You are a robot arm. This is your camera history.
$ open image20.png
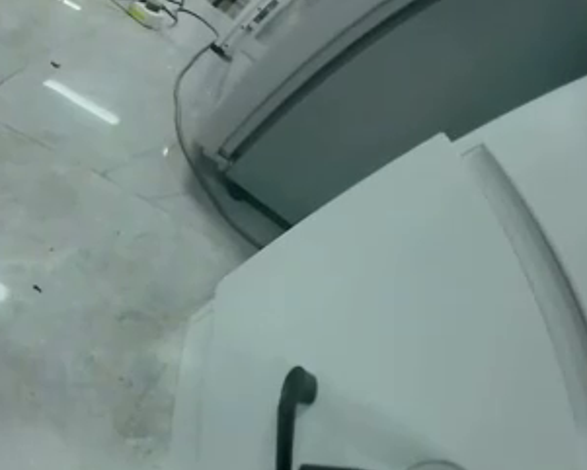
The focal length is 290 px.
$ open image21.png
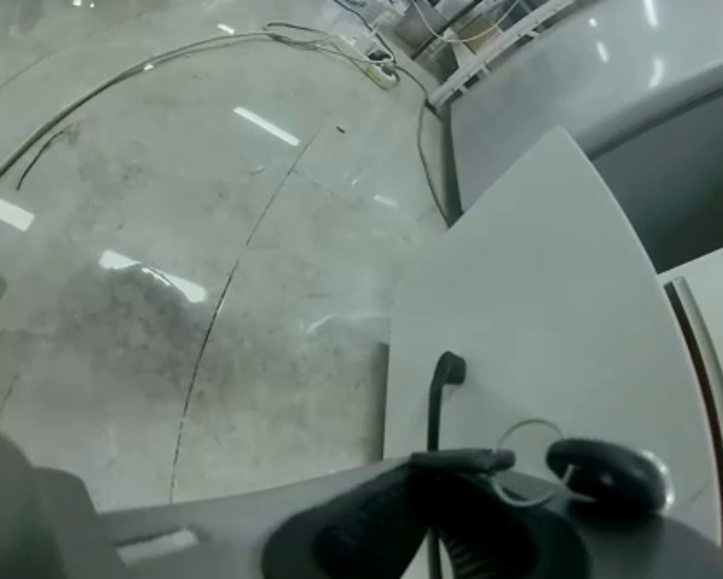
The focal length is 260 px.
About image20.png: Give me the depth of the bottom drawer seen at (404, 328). 0.114 metres
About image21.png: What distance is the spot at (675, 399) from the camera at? 0.036 metres
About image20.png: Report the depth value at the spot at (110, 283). 0.246 metres
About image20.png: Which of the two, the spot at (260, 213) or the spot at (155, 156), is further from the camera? the spot at (260, 213)
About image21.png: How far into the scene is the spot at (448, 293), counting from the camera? 0.148 metres
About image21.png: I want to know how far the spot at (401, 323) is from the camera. 0.185 metres
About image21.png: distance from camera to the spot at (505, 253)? 0.123 metres
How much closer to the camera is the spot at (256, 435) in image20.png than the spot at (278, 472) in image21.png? 0.051 metres
